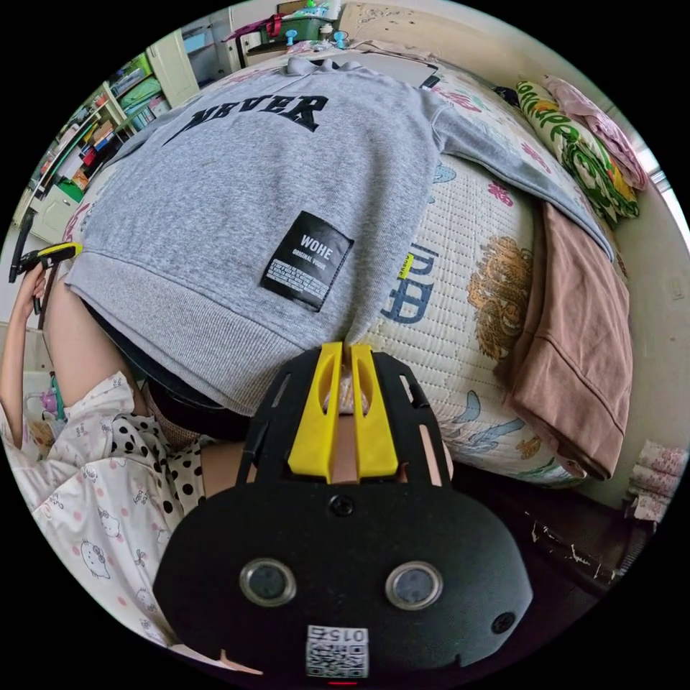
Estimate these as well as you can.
Of pixel (428, 205) and pixel (399, 396), nearest the camera position is pixel (399, 396).
Of pixel (379, 343) and pixel (266, 420), nearest the camera position is pixel (266, 420).
Measured point to point, pixel (380, 198) and pixel (185, 296) are 19 centimeters apart.
Comparing pixel (347, 494) and pixel (185, 296), the smaller distance from the camera belongs to pixel (347, 494).
Pixel (380, 198) has a depth from the camera of 15 centimeters.
